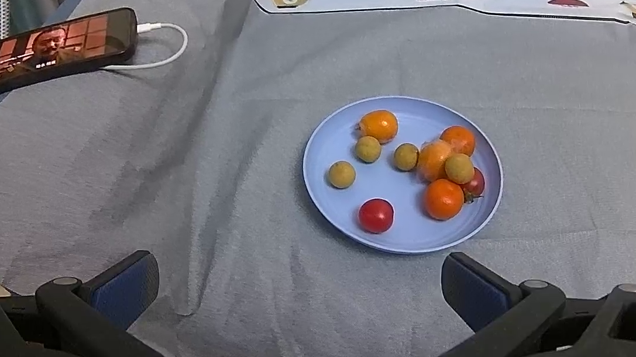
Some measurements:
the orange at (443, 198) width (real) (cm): 3.7
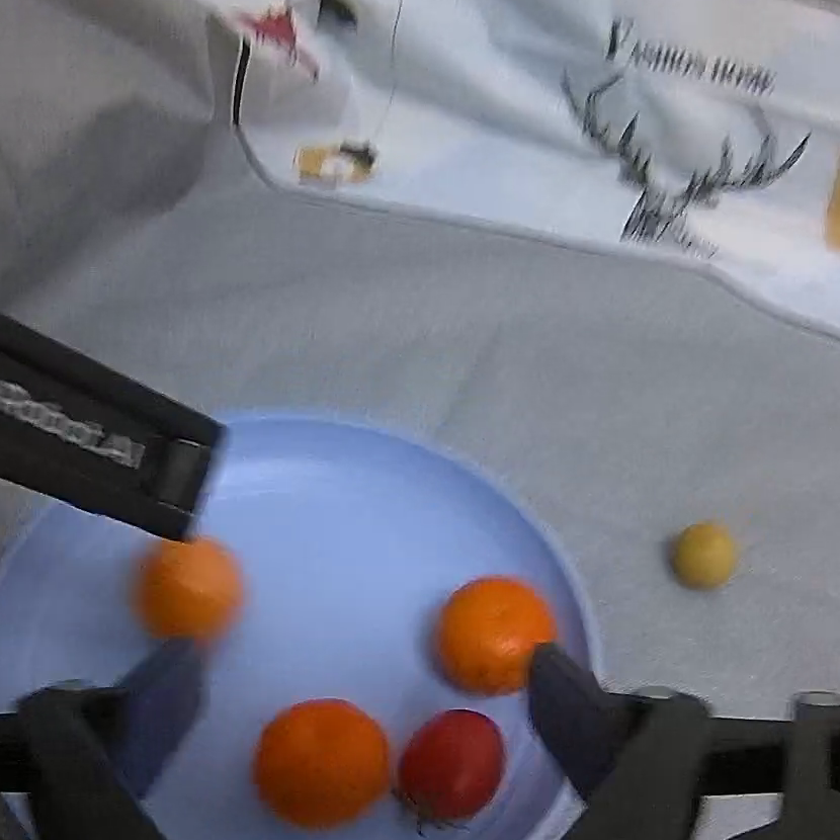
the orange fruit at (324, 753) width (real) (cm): 3.7
